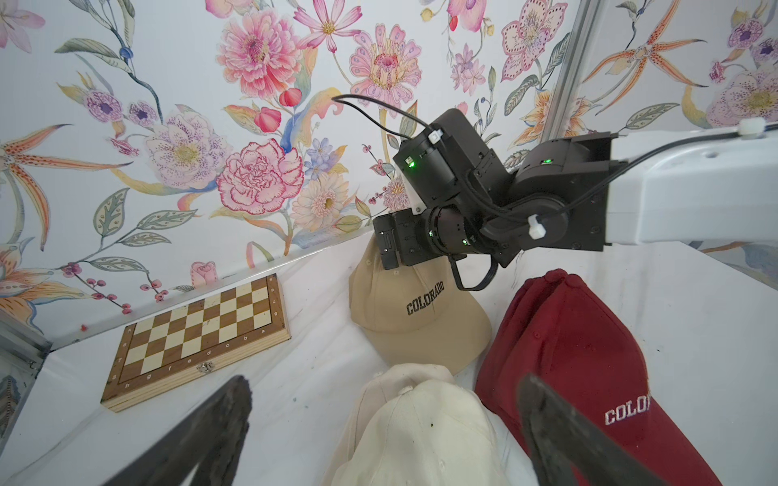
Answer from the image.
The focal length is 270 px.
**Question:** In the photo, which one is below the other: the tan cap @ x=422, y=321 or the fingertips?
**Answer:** In the photo, the fingertips are below the tan cap @ x=422, y=321.

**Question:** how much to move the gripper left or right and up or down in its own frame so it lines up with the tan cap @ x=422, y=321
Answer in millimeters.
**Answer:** Shift 58 millimeters right and 211 millimeters down.

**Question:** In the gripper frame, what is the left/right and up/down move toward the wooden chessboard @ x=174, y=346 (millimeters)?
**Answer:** Go 311 millimeters left and 229 millimeters down.

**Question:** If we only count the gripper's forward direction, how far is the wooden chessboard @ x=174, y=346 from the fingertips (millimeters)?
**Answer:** Something like 228 millimeters.

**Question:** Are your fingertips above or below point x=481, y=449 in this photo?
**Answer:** In the photo, the fingertips are above point x=481, y=449.

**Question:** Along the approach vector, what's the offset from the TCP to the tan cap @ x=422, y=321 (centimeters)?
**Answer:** I'd say 25.9 centimeters.

